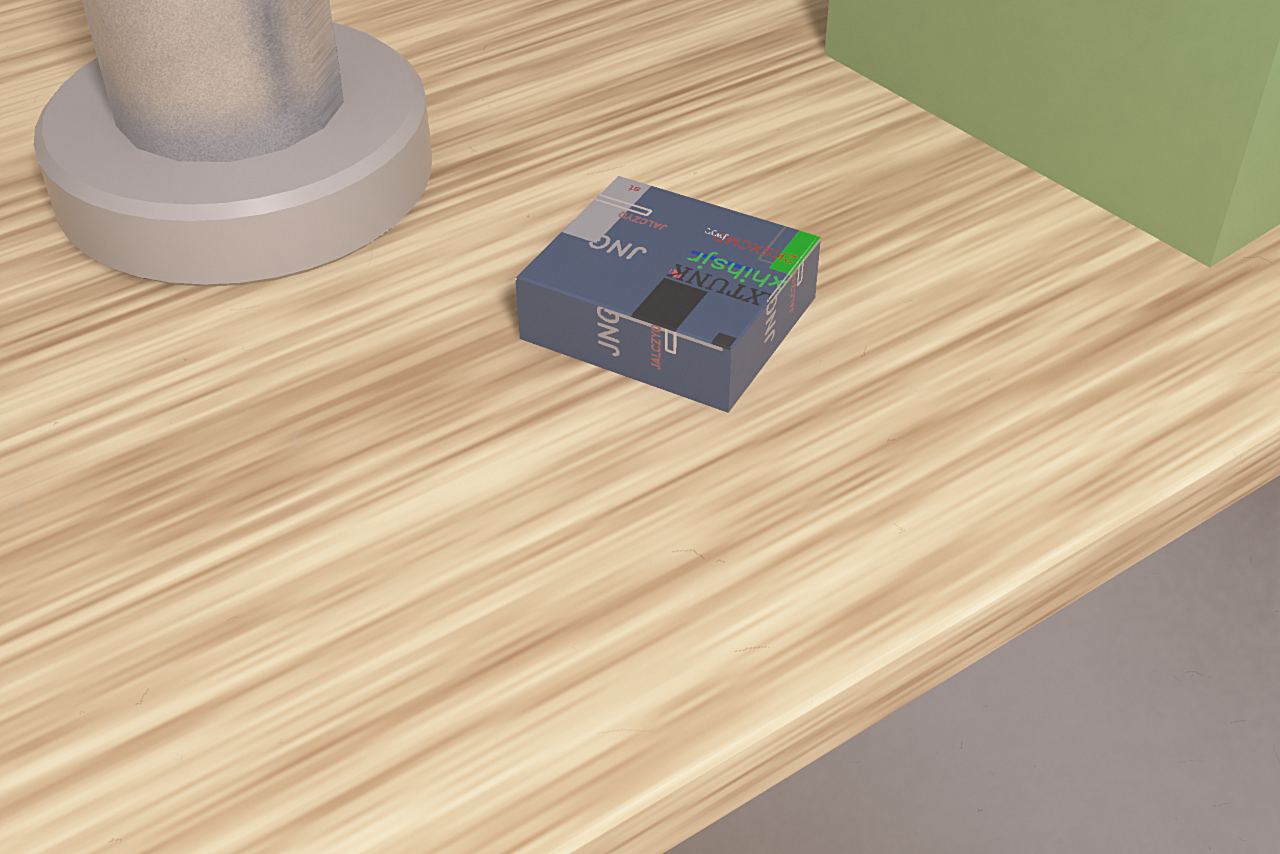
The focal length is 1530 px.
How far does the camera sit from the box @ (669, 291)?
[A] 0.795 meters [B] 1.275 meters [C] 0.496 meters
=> [C]
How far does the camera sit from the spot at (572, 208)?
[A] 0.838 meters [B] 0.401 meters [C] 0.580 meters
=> [C]
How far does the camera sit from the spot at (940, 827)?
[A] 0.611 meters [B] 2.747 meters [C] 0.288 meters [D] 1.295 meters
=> [D]
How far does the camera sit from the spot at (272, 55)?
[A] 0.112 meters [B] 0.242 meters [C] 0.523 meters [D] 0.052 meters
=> [C]
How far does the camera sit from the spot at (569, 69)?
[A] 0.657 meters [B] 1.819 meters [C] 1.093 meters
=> [A]
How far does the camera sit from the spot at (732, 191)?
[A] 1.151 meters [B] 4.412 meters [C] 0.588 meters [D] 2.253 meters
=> [C]
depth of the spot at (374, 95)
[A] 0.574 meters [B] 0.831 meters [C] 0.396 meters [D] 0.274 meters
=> [A]
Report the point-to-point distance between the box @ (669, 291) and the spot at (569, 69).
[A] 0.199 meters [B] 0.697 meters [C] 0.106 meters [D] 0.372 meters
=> [A]
